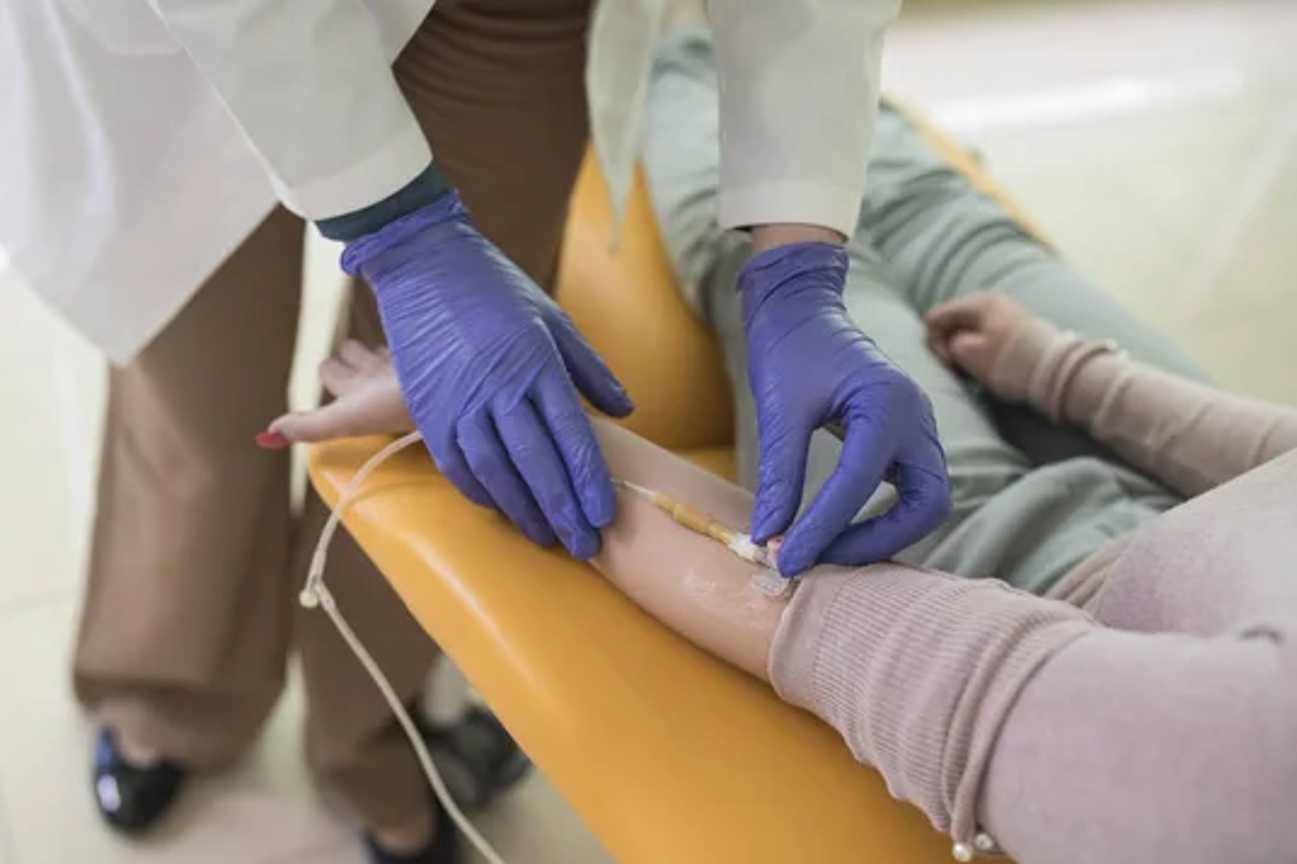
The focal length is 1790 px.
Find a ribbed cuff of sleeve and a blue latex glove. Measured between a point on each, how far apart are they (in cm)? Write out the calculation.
Ribbed cuff of sleeve: pixel (915, 674), depth ≈ 89.2 cm
Blue latex glove: pixel (492, 373), depth ≈ 96.9 cm
Offset in the image plane ≈ 26.5 cm
Depth offset = 96.9 − 89.2 = 7.7 cm
Distance = √(offset in the image plane² + depth offset²) = √(26.5² + 7.7²) = 27.6 cm
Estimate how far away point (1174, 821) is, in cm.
82.2
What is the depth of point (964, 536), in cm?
110.5
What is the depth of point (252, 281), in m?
1.150
